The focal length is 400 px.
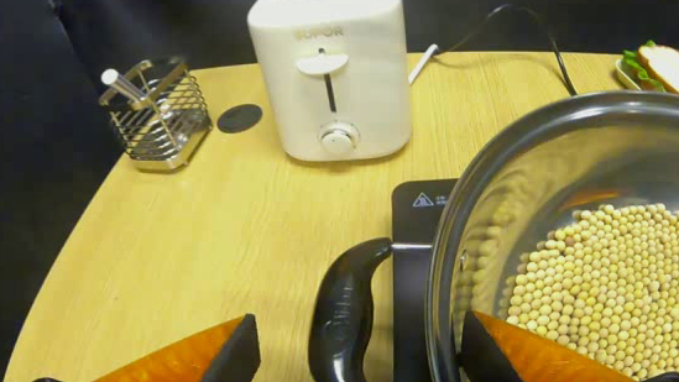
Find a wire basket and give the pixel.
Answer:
(157, 113)

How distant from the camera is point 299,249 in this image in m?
0.289

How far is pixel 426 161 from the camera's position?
0.335m

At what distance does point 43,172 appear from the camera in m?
0.512

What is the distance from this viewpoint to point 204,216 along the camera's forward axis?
32.4 cm

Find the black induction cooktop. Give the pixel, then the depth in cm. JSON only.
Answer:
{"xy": [419, 202], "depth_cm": 24.8}

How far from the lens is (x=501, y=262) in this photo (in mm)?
194

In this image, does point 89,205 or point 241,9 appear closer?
point 89,205

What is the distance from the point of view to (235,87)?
1.577 feet

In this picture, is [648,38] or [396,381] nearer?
[396,381]

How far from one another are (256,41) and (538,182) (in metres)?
0.219

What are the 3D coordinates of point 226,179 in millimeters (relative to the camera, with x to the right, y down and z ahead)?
(-104, -10, 354)

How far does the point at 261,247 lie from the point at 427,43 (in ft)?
1.388

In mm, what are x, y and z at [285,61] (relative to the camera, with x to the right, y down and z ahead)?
(-40, -105, 268)

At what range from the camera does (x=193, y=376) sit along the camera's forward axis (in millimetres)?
102

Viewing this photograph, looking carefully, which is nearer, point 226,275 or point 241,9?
point 226,275

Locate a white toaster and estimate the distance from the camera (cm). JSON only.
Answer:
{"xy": [330, 59], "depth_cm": 26.1}

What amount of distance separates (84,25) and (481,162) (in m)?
0.655

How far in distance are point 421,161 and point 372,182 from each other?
4.9 centimetres

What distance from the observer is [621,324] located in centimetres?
15.9
